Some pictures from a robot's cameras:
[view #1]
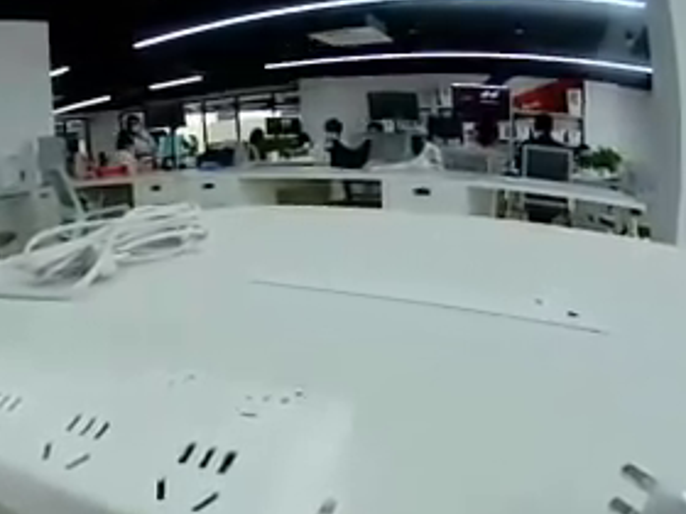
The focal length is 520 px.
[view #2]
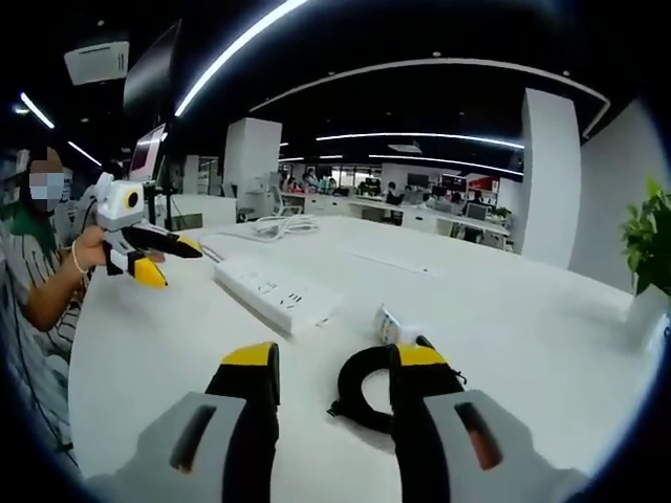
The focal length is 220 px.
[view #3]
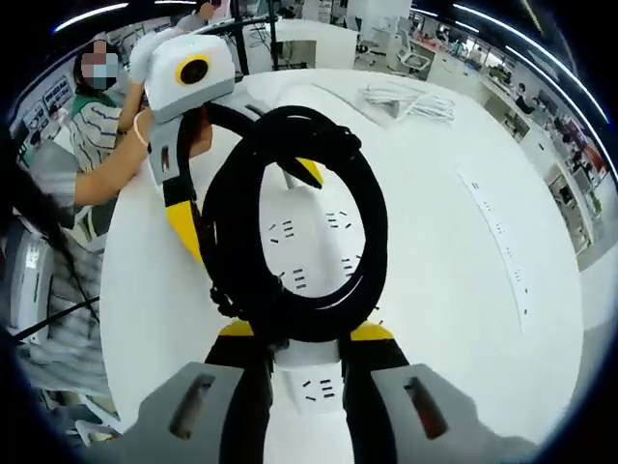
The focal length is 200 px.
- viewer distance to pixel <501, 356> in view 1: 28.7 cm
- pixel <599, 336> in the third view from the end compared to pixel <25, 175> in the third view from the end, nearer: pixel <599, 336> in the third view from the end
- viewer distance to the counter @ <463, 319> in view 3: 16.3 cm
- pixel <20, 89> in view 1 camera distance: 368.2 cm
